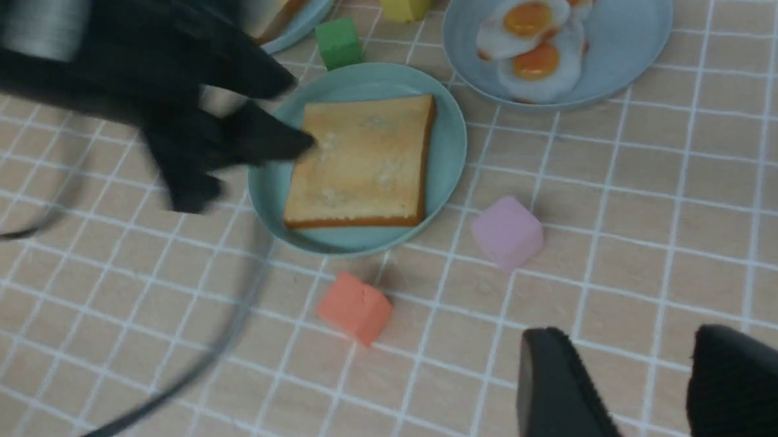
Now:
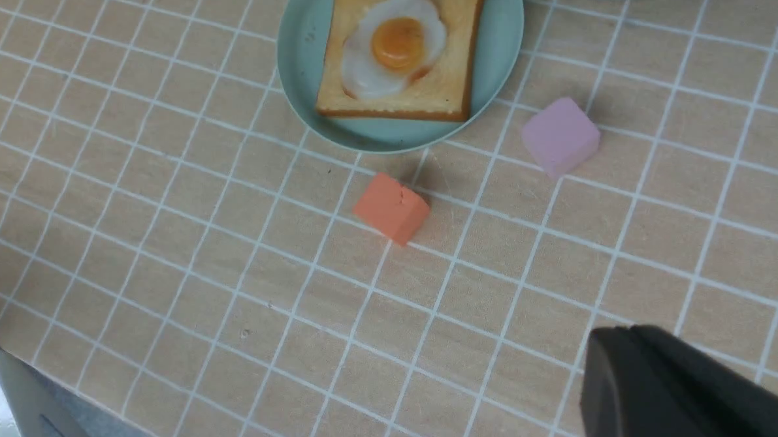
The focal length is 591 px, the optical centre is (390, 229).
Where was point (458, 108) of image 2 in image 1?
[413, 213]
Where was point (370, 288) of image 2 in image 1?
[336, 394]
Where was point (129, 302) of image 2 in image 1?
[89, 427]
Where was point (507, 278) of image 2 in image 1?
[472, 373]
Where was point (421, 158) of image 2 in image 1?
[382, 262]
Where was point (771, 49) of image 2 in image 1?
[685, 151]
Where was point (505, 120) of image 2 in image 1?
[458, 224]
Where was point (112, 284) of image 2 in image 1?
[73, 409]
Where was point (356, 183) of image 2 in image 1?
[321, 289]
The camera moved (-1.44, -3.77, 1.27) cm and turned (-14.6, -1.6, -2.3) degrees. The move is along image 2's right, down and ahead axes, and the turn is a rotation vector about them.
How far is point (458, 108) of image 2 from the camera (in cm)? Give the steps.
In image 1: (413, 213)
Lens distortion: small
Corrected for the turn = (413, 213) rotated by (14.6, 1.6, 2.3) degrees = (435, 59)
Parallax in y = 59 - 108 = -49 px
Pixels from centre = 59 - 229 = -170 px
Depth = (focal length * move down - pixels from centre * move ahead) / parallax = (591 * (-3.77) - (-170) * 1.27) / (-49) = (-2228.07 - (-215.9)) / (-49) = -2012.17 / (-49) = 41.1 cm
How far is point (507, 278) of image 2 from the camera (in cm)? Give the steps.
In image 1: (472, 373)
Lens distortion: small
Corrected for the turn = (472, 373) rotated by (14.6, 1.6, 2.3) degrees = (484, 223)
Parallax in y = 223 - 278 = -55 px
Pixels from centre = 223 - 229 = -6 px
Depth = (focal length * move down - pixels from centre * move ahead) / parallax = (591 * (-3.77) - (-6) * 1.27) / (-55) = (-2228.07 - (-7.62)) / (-55) = -2220.45 / (-55) = 40.4 cm
